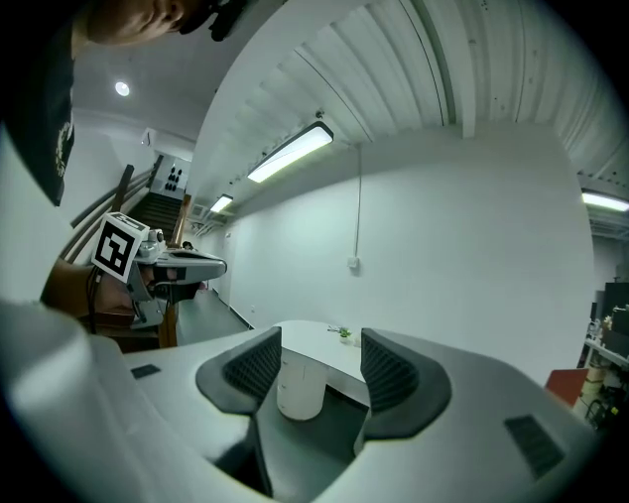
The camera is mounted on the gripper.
**Where along the depth axis is the surface at (266, 201), counting from the camera?**
2.39m.

**Say the depth of the surface at (329, 258).**
1.41m.

**The surface at (186, 167) or the surface at (326, 263), farther from camera?**
The surface at (186, 167).

**Which is nearest the camera out of the surface at (386, 198) and the surface at (255, 278)?**
The surface at (386, 198).

**The surface at (409, 247) — depth?**
0.97m.

**I'd like to know the distance between the surface at (329, 258) and the surface at (255, 278).**
1.44m.

**how far between the surface at (326, 263) and the surface at (186, 167)**
2.91m.

